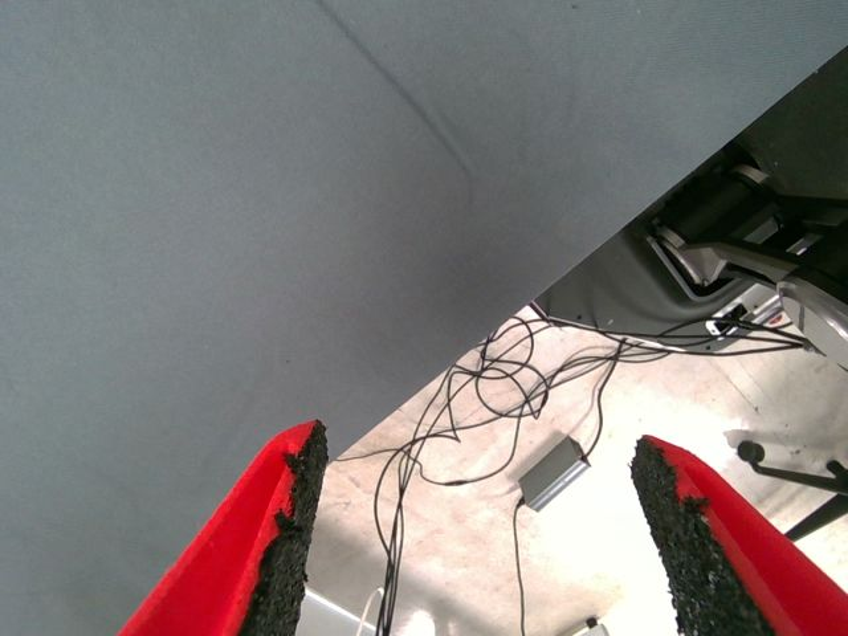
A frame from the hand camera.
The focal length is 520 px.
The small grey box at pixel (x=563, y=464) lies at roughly 142.8 centimeters from the camera.
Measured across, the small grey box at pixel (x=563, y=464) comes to 9.6 centimeters.
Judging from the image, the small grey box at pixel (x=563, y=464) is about 22.2 centimeters long.
